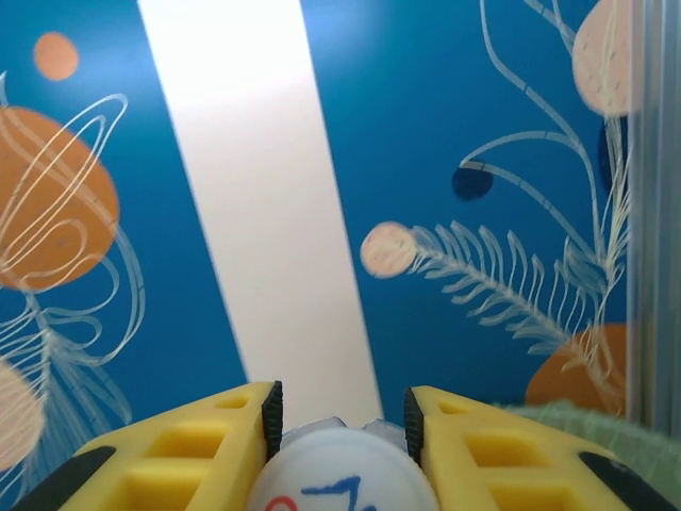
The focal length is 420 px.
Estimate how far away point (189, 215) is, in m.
0.365
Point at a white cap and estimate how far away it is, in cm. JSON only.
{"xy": [336, 468], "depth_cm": 6.8}
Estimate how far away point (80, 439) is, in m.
0.432
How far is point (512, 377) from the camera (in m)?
0.417
